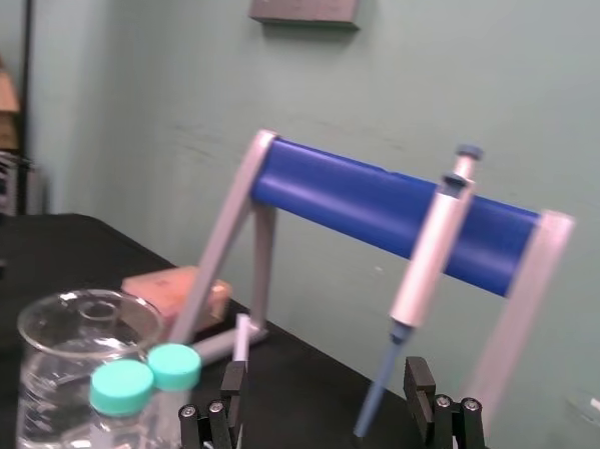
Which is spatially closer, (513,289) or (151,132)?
(513,289)

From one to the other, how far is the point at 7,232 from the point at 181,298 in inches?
15.72

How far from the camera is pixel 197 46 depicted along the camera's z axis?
101.1 centimetres

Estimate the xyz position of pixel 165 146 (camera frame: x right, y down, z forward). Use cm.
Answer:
(-37.8, -22.0, 111.9)

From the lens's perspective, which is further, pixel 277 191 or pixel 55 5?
pixel 55 5

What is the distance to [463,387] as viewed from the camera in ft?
2.25

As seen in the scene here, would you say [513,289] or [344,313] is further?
[344,313]

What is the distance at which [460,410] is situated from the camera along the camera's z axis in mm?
144

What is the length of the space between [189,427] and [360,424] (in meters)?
0.20

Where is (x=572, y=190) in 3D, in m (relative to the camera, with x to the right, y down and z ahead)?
(0.403, -0.050, 0.577)

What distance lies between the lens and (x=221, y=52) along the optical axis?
37.97 inches

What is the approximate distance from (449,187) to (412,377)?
175 mm

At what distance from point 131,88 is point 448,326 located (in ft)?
3.57

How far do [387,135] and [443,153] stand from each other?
0.11m

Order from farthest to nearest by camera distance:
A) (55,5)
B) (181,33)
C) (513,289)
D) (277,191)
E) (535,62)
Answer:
(55,5) > (181,33) > (535,62) > (277,191) > (513,289)

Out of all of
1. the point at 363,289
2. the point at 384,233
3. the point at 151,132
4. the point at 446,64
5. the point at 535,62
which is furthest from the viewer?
the point at 151,132

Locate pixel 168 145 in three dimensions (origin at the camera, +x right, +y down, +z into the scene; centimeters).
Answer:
(-36.7, -22.1, 111.0)

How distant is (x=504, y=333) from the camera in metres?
0.28

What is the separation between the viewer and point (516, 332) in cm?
27.5

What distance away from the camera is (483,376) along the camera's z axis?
281mm

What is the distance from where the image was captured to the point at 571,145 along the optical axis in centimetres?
57.6

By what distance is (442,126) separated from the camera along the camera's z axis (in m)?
0.68

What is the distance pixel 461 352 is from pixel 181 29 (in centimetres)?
101.1
